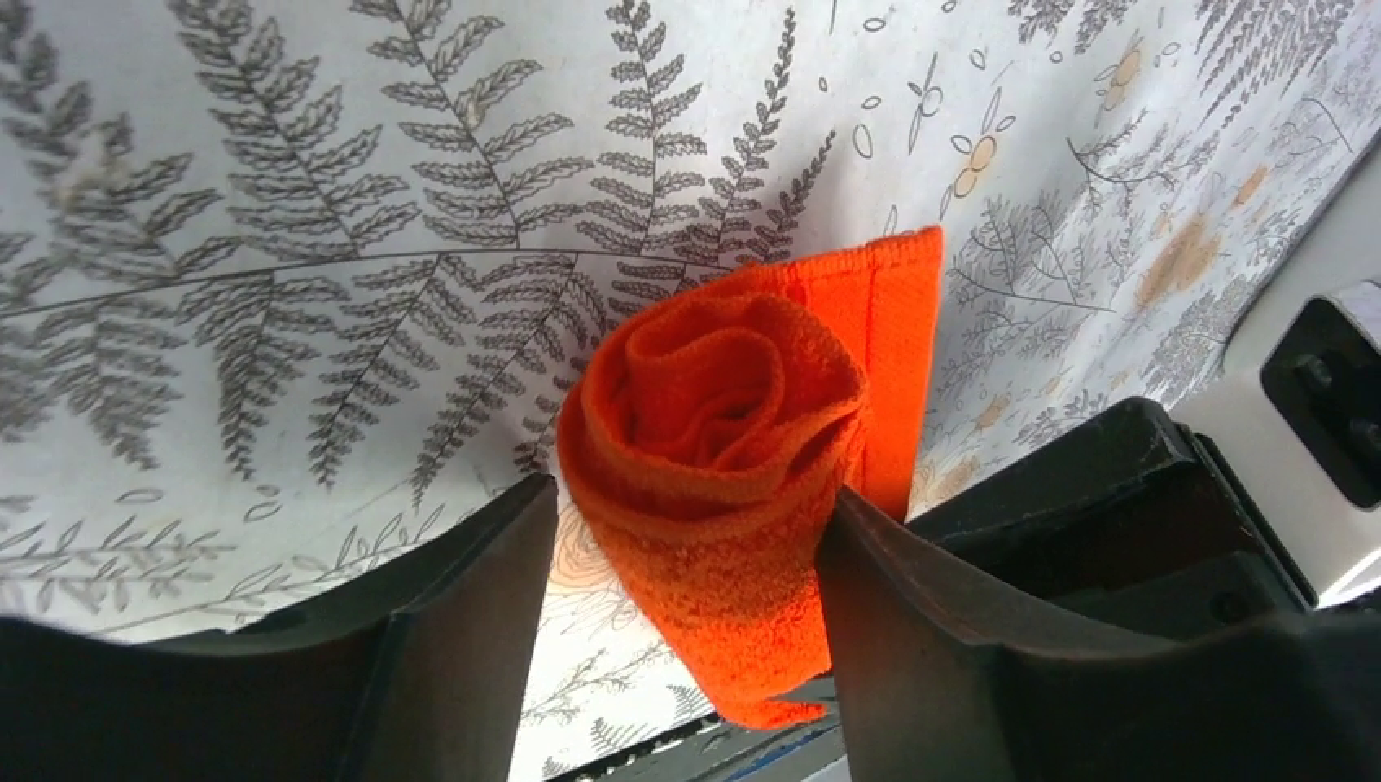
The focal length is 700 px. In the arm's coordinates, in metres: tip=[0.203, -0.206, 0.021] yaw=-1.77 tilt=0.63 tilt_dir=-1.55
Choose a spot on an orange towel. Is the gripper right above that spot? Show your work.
Orange towel: pixel (745, 403)
Where the gripper would land: (635, 438)
Error right in the picture ≈ 0.005 m
Error up in the picture ≈ 0.033 m
Picture right, in the arm's axes = (cos(yaw), sin(yaw)) = (cos(-1.77), sin(-1.77)) = (-0.198, -0.980)
Picture up, in the arm's axes = (-sin(yaw), cos(yaw)) = (0.980, -0.198)
Move = error right * picture right + error up * picture up = 0.005 * (-0.198, -0.980) + 0.033 * (0.980, -0.198) = (0.031, -0.011) m
Target = tip + move = (0.203, -0.206) + (0.031, -0.011) = (0.234, -0.217) m
Distance to move = sqrt(0.031^2 + (-0.011)^2) = 0.033 m
Lined up (within 0.02 m)? 0.033 >= 0.02, so no
